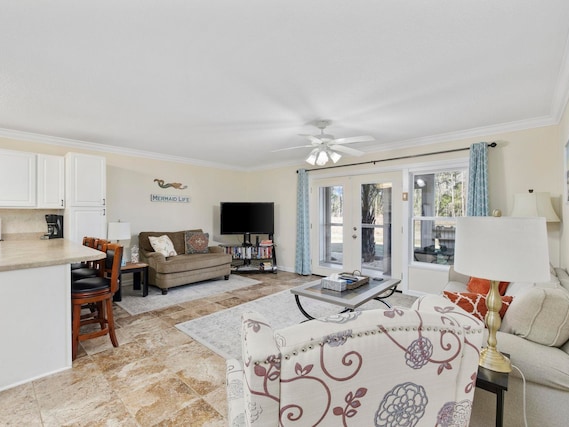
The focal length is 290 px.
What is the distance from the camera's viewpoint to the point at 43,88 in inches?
98.1

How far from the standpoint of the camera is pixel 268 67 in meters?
2.22

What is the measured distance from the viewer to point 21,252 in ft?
8.09

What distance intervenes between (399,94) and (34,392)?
3.82 m

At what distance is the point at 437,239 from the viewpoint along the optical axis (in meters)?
4.43

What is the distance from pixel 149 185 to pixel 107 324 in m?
3.07

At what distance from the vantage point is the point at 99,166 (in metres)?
4.15

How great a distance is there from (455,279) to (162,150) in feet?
15.9

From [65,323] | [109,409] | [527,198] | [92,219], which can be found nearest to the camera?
[109,409]

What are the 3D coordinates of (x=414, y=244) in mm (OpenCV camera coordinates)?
(2047, 491, 4638)

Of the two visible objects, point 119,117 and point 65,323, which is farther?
point 119,117

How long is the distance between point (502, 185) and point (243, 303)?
373cm

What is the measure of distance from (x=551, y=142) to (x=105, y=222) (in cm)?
601

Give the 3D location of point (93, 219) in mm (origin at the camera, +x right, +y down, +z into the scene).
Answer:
(-2822, 88, 4093)

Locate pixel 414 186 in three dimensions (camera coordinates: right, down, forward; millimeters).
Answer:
(2047, -428, 4638)

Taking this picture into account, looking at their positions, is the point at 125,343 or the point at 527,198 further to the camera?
the point at 527,198

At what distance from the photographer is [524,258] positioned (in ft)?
3.95

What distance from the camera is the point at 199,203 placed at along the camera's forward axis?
237 inches

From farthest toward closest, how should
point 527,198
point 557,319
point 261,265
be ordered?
1. point 261,265
2. point 527,198
3. point 557,319

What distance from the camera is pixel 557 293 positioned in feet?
4.93

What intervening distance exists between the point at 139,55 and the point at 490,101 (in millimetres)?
3267

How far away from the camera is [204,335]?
293 cm

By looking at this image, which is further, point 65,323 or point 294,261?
point 294,261
